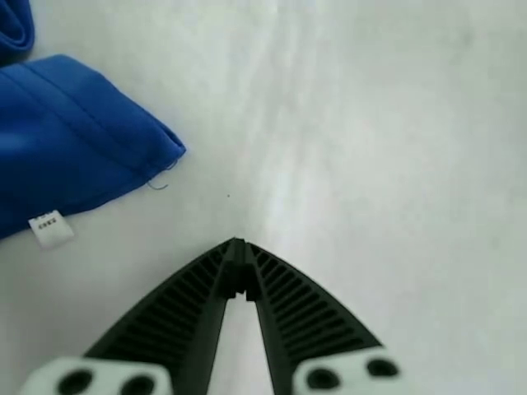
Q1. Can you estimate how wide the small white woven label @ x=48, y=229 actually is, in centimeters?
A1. Around 1.4cm.

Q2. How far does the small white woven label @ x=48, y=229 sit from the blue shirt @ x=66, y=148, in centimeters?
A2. Around 4.7cm.

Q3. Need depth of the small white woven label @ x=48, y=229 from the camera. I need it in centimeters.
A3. Around 14.0cm.

